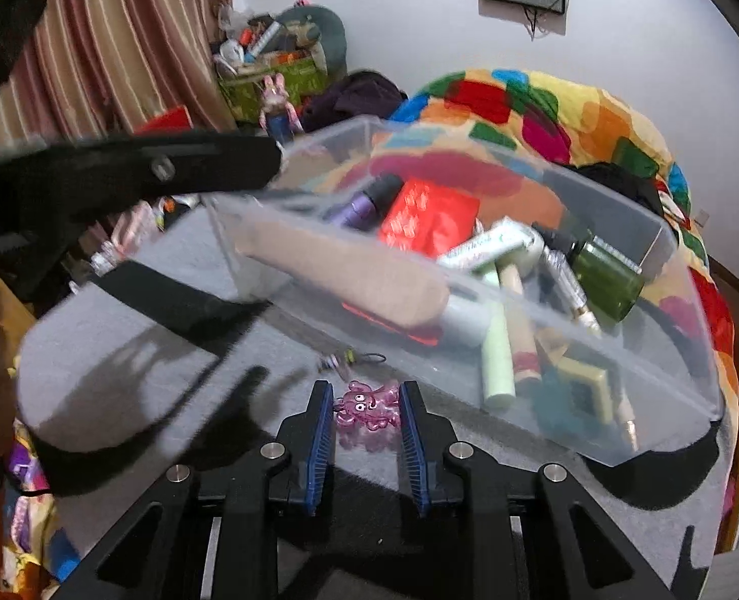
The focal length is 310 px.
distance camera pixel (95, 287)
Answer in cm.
roughly 19.9 centimeters
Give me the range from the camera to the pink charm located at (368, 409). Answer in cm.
roughly 13.3 centimeters
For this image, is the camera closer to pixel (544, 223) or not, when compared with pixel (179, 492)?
no
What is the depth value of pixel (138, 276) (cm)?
roughly 20.6 centimeters
